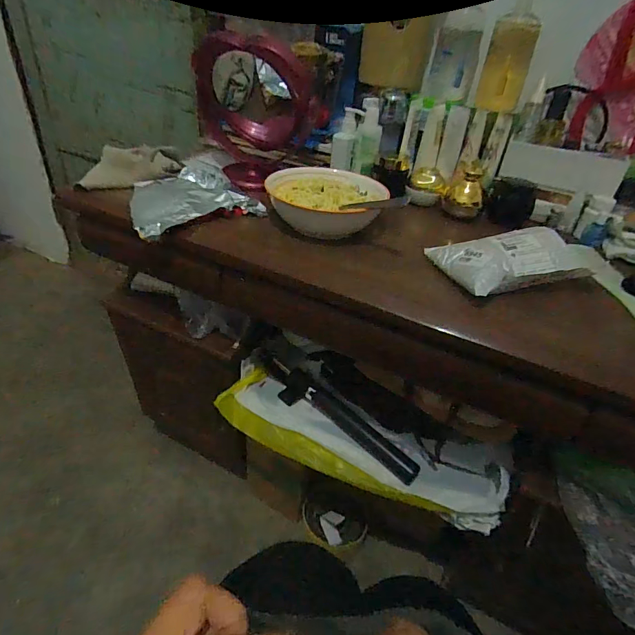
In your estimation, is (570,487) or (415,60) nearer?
(570,487)

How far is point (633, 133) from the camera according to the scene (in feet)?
2.231

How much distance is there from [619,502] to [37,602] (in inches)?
40.39

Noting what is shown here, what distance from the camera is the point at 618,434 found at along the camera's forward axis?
19.30 inches

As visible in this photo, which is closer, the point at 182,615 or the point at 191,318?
the point at 182,615

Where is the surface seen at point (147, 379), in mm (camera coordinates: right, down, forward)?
(-384, 141, 917)

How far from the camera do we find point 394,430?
2.231 feet

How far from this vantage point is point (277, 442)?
695 mm

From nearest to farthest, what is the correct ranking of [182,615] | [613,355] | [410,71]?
[182,615] < [613,355] < [410,71]

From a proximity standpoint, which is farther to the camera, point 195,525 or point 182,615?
point 195,525

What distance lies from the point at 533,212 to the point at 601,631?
0.702 meters

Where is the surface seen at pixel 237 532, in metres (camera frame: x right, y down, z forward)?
(-0.178, 0.477, 0.901)

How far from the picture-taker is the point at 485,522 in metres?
0.599

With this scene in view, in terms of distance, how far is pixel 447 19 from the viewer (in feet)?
2.256

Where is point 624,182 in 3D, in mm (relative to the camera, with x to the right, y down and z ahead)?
(506, -223, 667)

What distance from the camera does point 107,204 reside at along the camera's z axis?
0.663m

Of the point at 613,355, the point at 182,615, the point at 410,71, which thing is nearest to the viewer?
the point at 182,615

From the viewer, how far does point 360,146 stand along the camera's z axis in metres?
0.718

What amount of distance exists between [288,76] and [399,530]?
3.010ft

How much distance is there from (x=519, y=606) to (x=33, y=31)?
189.1 centimetres

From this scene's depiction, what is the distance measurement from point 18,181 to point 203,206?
1738mm

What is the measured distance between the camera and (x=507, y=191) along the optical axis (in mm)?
669

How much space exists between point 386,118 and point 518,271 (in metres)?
0.409
